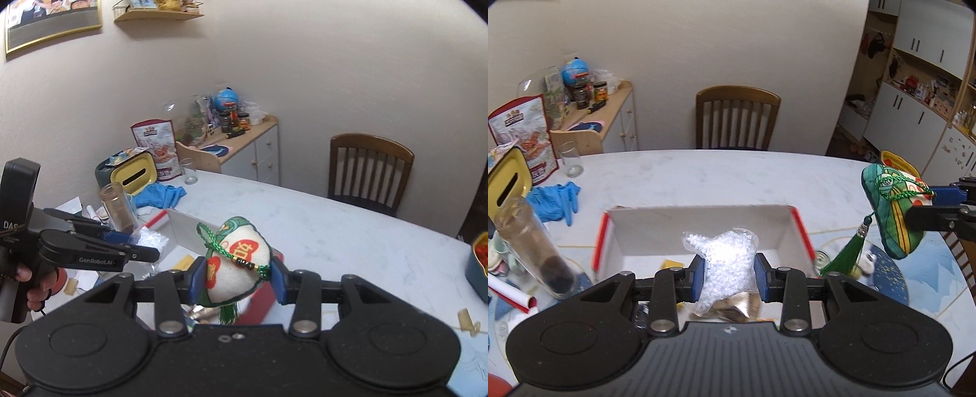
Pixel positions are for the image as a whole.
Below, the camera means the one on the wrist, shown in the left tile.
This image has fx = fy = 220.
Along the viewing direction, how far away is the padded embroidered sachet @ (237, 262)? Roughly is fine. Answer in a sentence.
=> The distance from the camera to the padded embroidered sachet @ (237, 262) comes out to 0.13 m.
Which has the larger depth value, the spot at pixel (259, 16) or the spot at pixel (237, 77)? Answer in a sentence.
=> Between the spot at pixel (259, 16) and the spot at pixel (237, 77), the greater distance from the camera belongs to the spot at pixel (237, 77).
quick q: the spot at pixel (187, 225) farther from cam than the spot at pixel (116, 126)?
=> No
